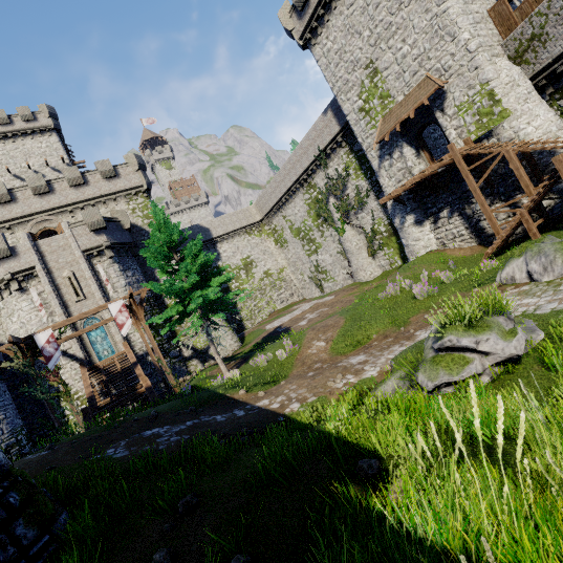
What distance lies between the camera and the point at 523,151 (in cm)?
1707

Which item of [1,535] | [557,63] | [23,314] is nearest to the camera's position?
[1,535]

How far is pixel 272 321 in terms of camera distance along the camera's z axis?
38629 millimetres

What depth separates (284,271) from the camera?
161 feet

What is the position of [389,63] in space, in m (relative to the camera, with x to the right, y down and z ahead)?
(7.05, -14.21, 21.30)

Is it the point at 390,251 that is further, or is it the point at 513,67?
the point at 390,251

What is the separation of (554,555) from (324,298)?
3480 cm

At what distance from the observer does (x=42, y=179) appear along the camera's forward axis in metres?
31.1

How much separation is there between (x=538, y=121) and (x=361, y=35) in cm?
1268

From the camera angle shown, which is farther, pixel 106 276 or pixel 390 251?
pixel 390 251

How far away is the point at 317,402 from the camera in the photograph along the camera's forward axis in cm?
1055

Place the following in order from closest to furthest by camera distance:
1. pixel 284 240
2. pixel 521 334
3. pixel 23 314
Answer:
pixel 521 334
pixel 23 314
pixel 284 240

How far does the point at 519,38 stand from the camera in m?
17.2

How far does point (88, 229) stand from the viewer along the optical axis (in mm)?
28552

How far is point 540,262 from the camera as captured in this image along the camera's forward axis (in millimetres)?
11562

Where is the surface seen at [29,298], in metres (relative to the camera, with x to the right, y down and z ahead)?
(-19.67, 1.30, 26.62)

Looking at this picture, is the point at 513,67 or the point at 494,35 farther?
the point at 494,35

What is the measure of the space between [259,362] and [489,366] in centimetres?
1252

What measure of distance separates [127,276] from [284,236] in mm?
22292

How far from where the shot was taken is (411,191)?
24.2 metres

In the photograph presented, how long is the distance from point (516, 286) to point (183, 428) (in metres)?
12.6

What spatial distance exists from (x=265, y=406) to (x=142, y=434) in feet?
13.3

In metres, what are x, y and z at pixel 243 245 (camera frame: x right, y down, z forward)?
(-5.33, -5.08, 47.63)
